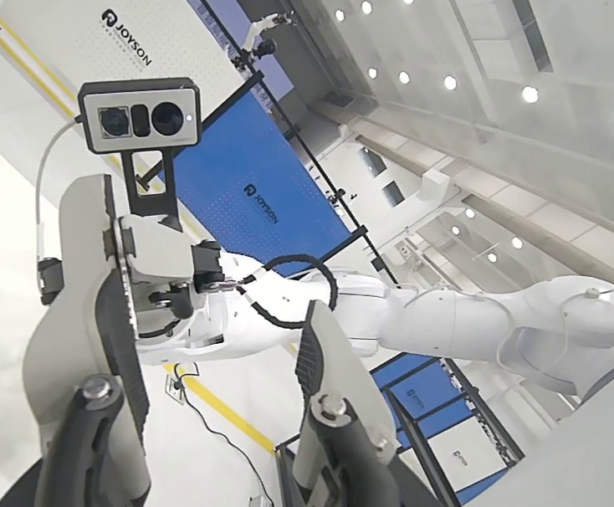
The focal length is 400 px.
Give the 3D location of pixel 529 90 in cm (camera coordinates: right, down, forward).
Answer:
(265.1, -193.9, 557.0)

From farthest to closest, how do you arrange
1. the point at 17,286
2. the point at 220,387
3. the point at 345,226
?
1. the point at 345,226
2. the point at 220,387
3. the point at 17,286

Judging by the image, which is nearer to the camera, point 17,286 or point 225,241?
point 17,286

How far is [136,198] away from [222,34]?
3.123m

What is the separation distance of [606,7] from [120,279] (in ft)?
17.893

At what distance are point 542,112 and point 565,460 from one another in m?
6.134

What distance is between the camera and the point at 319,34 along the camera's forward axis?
770.9 centimetres

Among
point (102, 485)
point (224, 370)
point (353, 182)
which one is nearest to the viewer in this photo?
point (102, 485)

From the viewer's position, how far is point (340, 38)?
7.661 metres

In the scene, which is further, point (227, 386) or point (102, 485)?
point (227, 386)

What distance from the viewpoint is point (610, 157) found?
5.178m

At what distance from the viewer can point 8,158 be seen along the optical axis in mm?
1799

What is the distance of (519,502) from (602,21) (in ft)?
17.373

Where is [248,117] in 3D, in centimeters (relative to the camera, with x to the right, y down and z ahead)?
(-42.5, -96.3, 298.2)

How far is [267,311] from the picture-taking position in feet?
1.008

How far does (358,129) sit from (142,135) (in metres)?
7.677

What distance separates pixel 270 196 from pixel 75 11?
1.768m

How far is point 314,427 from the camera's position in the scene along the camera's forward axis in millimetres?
85

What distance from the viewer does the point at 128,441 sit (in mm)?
78

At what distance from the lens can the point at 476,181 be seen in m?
6.350

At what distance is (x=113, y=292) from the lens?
10.6 centimetres

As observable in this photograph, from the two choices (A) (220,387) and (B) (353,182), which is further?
(B) (353,182)

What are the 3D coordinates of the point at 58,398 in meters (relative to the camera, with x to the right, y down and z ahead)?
(-0.057, 0.033, 0.081)
